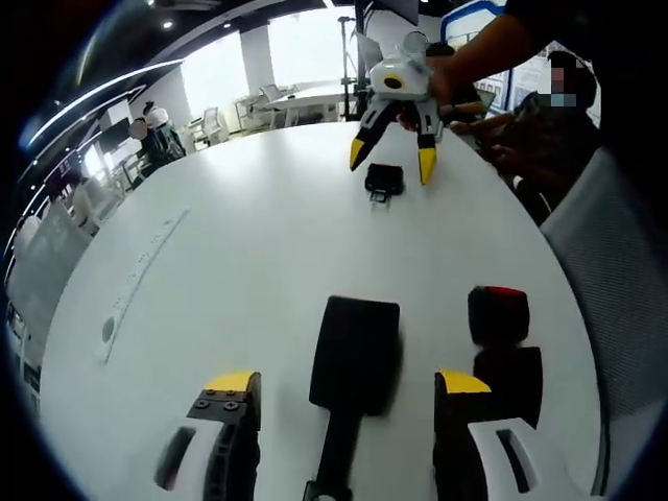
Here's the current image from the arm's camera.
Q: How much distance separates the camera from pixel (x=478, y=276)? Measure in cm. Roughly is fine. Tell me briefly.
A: Pixel (x=478, y=276) lies at roughly 18 centimetres from the camera.
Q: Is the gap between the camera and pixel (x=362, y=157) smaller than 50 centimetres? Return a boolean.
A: true
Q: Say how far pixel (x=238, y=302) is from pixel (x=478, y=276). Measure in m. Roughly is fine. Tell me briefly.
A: The real-world distance between pixel (x=238, y=302) and pixel (x=478, y=276) is approximately 0.22 metres.
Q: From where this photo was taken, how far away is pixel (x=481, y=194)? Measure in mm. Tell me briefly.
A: The camera is separated from pixel (x=481, y=194) by 266 millimetres.
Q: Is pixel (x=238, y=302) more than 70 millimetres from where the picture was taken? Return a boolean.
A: true
